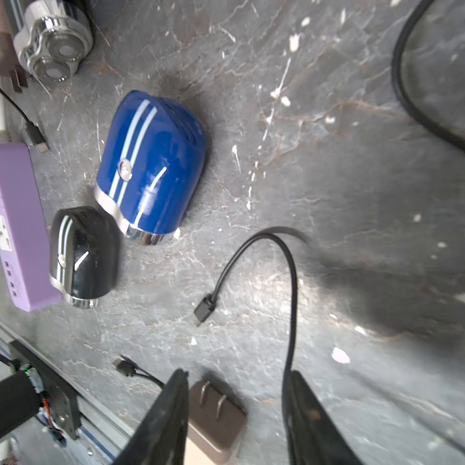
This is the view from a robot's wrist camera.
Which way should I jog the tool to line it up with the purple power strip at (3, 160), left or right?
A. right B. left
B

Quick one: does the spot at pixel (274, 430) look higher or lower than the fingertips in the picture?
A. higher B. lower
B

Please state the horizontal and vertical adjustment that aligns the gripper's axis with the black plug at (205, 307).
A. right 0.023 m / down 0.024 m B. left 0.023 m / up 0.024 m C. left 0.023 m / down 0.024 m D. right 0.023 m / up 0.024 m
C

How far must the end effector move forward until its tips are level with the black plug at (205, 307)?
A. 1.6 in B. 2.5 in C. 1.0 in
B

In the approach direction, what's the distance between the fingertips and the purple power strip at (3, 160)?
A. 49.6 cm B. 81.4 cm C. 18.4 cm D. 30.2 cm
C

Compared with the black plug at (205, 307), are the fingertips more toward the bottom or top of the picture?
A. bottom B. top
A

